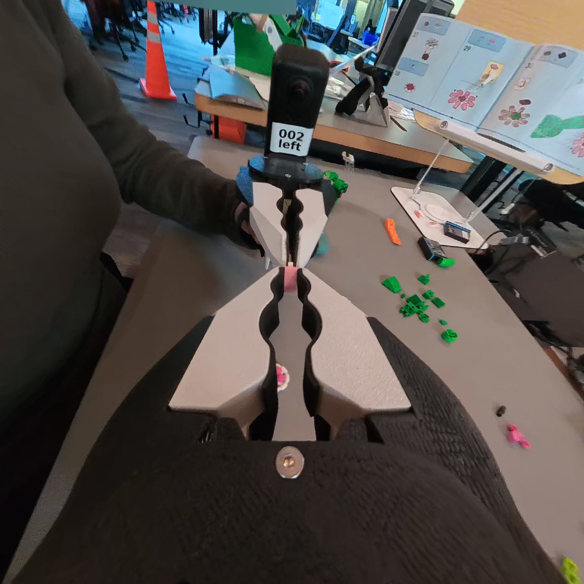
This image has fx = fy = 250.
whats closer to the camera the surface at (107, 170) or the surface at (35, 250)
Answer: The surface at (35, 250)
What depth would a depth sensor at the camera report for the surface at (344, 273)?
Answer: ~381mm
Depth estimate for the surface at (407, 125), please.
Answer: ~805mm
